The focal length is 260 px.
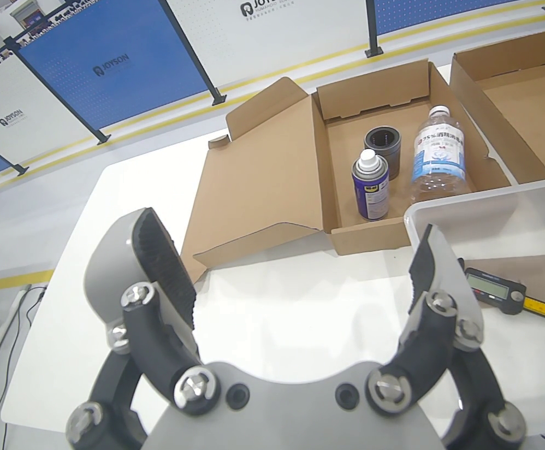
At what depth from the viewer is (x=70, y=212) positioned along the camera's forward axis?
7.951 ft

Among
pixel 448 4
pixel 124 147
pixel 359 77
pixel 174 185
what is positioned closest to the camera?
pixel 359 77

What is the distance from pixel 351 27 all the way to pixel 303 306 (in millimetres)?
2492

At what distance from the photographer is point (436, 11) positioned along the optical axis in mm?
1845

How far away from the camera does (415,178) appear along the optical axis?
32.4cm

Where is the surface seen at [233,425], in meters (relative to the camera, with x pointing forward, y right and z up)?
(0.057, -0.008, -0.043)

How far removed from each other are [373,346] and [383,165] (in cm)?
21.0

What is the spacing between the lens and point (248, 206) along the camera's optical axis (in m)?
0.428

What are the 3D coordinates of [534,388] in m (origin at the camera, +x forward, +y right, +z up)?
(0.218, 0.251, -0.159)

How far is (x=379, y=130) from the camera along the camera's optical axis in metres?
0.366

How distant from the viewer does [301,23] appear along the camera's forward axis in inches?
78.80

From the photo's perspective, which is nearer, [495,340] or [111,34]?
[495,340]

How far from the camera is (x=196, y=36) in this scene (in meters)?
2.131

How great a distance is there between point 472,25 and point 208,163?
8.547 ft

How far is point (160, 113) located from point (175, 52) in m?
0.750

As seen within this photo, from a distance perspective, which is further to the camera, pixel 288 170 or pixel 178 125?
pixel 178 125

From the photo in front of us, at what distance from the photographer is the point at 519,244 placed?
284mm
